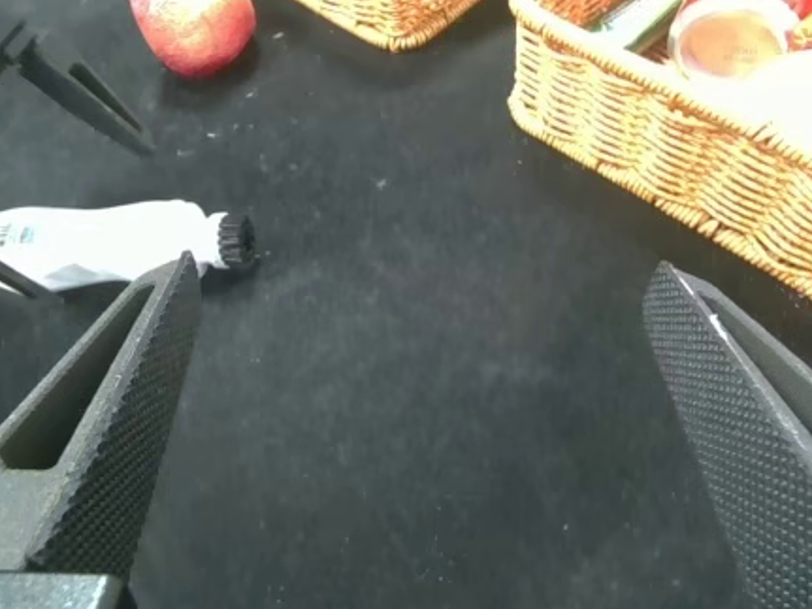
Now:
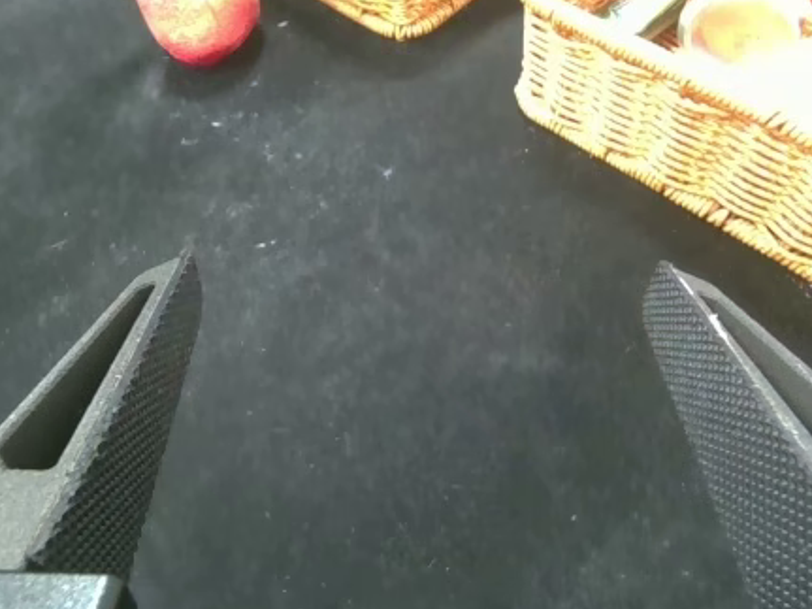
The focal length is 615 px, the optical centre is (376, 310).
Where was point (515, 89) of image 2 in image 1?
[508, 101]
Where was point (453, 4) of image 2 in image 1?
[446, 16]
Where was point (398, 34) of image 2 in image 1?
[392, 46]
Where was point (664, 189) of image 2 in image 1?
[655, 200]
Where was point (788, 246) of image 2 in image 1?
[777, 256]
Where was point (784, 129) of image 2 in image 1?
[771, 142]
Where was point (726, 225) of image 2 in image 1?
[716, 235]
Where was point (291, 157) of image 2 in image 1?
[285, 168]
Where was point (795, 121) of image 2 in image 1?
[782, 135]
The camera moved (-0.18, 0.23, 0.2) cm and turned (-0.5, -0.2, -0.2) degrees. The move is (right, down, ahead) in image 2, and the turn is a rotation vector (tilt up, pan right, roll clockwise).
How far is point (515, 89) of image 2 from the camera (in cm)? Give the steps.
Match in image 1: (508, 101)
Lens distortion: small
Without the rotation = (508, 101) rotated by (0.5, 0.2, 0.2) degrees = (511, 95)
Disparity in y = 95 − 89 = 6 px, too small to triangulate
Depth ≈ 33.3 cm
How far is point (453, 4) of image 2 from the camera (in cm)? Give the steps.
Match in image 1: (446, 16)
Lens distortion: small
Without the rotation = (446, 16) rotated by (0.5, 0.2, 0.2) degrees = (450, 10)
Disparity in y = 10 − 4 = 6 px, too small to triangulate
Depth ≈ 37.0 cm
